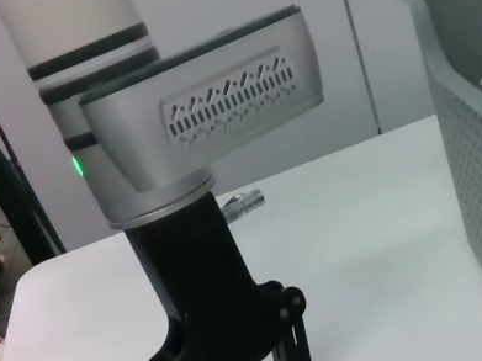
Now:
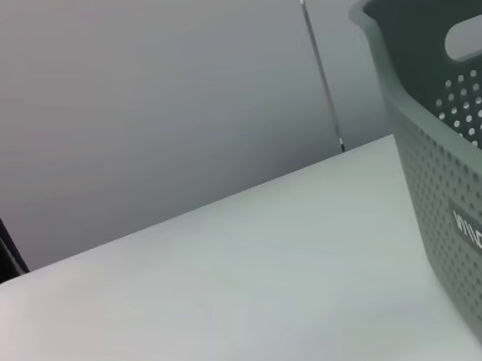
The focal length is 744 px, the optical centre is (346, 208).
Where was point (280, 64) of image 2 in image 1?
[317, 45]
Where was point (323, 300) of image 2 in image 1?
[361, 281]
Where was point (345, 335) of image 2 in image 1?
[384, 317]
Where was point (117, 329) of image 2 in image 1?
[156, 308]
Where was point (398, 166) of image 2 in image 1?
[437, 149]
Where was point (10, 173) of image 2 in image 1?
[50, 152]
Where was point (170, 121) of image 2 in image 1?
hidden
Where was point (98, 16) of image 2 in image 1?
out of view
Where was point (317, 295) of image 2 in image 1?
[355, 276]
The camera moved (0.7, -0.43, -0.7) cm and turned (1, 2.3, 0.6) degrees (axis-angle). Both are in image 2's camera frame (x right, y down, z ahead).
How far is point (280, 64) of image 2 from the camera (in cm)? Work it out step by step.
Same point in image 1: (317, 45)
Lens distortion: small
Without the rotation = (317, 45) rotated by (-1, -2.3, -0.6) degrees = (286, 59)
Disparity in x = 286 - 280 = 6 px, too small to triangulate
Depth by eye ≈ 81.1 cm
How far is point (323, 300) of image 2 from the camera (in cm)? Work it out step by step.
Same point in image 1: (361, 281)
Lens distortion: small
Without the rotation = (361, 281) rotated by (-1, -2.3, -0.6) degrees = (332, 294)
Disparity in x = 332 - 323 = 9 px, too small to triangulate
Depth by eye ≈ 54.7 cm
